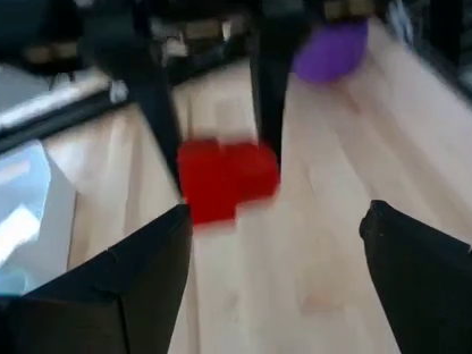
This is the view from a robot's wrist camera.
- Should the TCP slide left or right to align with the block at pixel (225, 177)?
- For the block at pixel (225, 177), it's left.
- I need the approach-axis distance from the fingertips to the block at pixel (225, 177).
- 29 mm more.
